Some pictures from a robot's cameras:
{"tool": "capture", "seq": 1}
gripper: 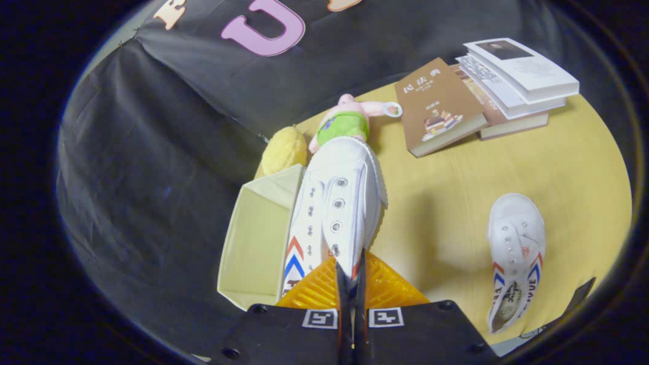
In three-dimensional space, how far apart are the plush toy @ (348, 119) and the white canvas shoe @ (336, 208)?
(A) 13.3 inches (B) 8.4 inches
A
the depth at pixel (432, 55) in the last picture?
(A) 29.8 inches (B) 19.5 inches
B
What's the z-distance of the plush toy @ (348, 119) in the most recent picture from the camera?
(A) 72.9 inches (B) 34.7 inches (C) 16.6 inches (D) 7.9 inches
C
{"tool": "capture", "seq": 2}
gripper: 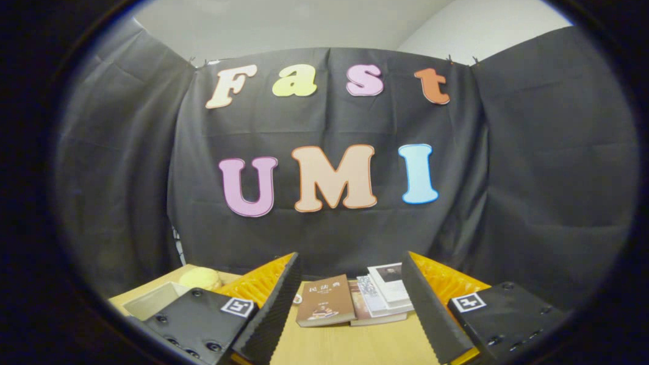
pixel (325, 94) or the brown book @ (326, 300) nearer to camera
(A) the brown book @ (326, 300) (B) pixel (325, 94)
A
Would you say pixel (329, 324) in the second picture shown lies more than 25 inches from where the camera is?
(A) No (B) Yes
A
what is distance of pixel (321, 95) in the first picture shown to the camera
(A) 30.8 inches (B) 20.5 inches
A
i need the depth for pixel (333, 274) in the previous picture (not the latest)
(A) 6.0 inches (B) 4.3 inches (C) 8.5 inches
B
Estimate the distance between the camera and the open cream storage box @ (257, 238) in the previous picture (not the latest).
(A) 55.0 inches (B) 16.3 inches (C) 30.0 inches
B
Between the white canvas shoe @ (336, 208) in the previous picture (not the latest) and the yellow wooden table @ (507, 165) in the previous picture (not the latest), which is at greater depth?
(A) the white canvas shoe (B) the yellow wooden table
B
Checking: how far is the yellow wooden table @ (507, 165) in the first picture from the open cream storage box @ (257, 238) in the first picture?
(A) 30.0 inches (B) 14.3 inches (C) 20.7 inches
C
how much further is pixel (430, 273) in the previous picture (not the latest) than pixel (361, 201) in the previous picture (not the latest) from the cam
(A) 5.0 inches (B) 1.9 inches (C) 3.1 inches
A
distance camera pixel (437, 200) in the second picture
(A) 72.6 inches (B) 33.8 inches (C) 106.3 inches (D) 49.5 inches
B
